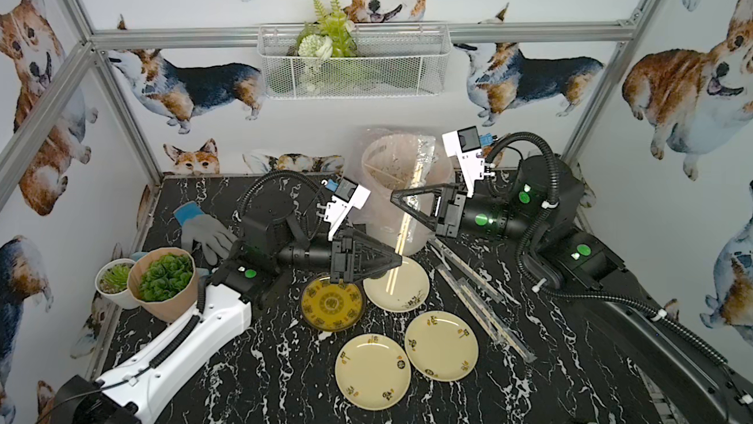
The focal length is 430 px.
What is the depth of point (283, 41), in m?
0.931
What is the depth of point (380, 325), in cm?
94.5
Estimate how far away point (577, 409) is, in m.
0.833
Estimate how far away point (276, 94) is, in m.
0.925
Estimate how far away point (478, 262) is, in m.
1.053
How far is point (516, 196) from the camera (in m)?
0.521
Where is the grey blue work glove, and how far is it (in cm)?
(215, 240), 106.4 cm
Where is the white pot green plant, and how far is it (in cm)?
(111, 276), 90.1 cm
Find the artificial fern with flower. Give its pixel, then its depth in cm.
(328, 52), 83.1 cm
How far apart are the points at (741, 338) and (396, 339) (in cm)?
60.1
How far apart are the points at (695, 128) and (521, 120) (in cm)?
39.1
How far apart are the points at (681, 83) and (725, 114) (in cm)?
12.2
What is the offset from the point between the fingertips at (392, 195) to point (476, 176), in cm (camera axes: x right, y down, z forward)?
10.9, -2.4, -3.7
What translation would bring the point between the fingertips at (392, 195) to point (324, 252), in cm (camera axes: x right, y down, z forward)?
-9.7, 8.1, -0.4
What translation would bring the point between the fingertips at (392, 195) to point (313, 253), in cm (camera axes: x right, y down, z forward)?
-11.4, 8.3, -0.4
